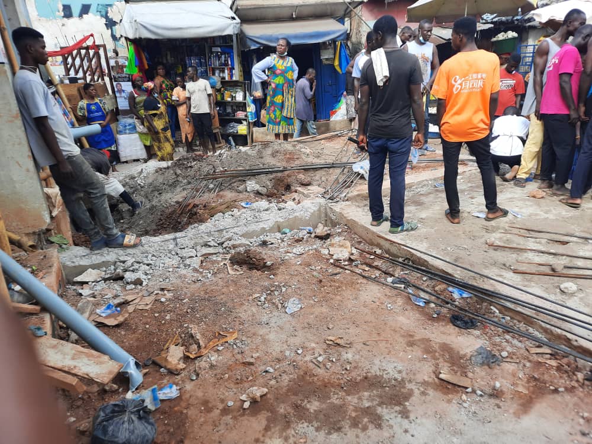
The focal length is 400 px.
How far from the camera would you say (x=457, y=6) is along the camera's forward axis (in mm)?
8898

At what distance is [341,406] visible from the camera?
236 centimetres

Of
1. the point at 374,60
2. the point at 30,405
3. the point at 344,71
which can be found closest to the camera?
the point at 30,405

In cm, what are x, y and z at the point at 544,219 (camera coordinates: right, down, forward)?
(275, -2, 438)

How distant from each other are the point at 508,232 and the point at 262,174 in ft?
13.7

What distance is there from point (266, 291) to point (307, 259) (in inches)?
29.2

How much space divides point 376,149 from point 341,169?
111 inches

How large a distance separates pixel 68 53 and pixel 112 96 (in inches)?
55.2

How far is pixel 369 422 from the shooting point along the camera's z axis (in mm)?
2248

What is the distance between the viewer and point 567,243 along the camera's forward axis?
385cm

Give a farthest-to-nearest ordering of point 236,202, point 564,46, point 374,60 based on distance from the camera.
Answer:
point 236,202, point 564,46, point 374,60

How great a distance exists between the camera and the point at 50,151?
376 centimetres

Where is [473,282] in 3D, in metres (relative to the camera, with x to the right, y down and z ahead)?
(1.49, 0.51, 3.33)

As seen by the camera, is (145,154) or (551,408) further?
(145,154)

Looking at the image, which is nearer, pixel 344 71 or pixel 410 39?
pixel 410 39

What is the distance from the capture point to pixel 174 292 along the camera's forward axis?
11.9ft

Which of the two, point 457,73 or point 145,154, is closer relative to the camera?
point 457,73

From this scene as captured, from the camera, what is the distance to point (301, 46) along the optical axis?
1222cm

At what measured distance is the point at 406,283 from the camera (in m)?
3.57

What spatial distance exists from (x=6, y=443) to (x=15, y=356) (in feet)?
0.37

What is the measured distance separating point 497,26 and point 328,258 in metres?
11.3

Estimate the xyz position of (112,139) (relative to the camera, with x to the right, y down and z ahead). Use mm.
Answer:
(-3835, -1723, 8273)

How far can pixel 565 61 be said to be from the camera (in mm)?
4500
